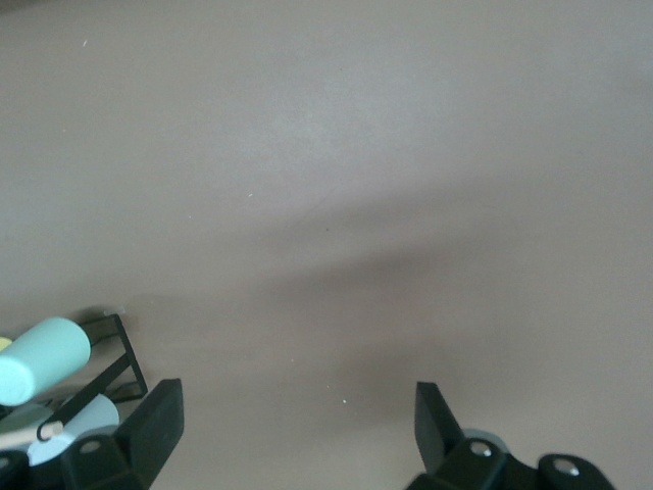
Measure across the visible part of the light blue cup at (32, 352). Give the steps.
Actual size ≈ 6.7 cm
Edge pixels: (21, 335), (53, 385)
Apparent size = √((53 − 21)² + (385 − 335)²) = 59 px
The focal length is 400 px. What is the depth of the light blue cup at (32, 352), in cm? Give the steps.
Distance = focal length × actual size ÷ apparent size = 400 × 6.7 ÷ 59 = 45.4 cm
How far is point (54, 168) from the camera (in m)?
0.52
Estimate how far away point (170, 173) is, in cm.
51.8
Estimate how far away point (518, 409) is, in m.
0.58
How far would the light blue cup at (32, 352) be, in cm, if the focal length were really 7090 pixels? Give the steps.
Distance = focal length × actual size ÷ apparent size = 7090 × 6.7 ÷ 59 = 805.1 cm
